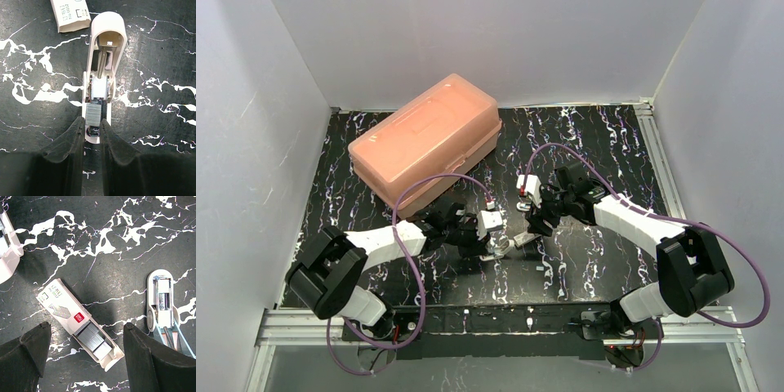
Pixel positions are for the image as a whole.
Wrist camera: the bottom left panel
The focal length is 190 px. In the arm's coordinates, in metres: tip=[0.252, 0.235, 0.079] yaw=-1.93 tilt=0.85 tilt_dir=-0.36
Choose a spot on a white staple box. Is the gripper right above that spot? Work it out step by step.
White staple box: pixel (61, 303)
Going straight down, the gripper lands at: (87, 319)
Offset right in the image ≈ -0.025 m
Offset up in the image ≈ 0.016 m
Image right, in the arm's axes = (cos(yaw), sin(yaw)) = (cos(-1.93), sin(-1.93)) = (-0.352, -0.936)
Image up, in the arm's axes = (-sin(yaw), cos(yaw)) = (0.936, -0.352)
Move = offset right * image right + offset up * image up = -0.025 * (-0.352, -0.936) + 0.016 * (0.936, -0.352) = (0.024, 0.018) m
Target = tip + move = (0.252, 0.235) + (0.024, 0.018) = (0.276, 0.253) m
Distance to move = sqrt(0.024^2 + 0.018^2) = 0.030 m
Lined up (within 0.02 m)? 0.030 >= 0.02, so no
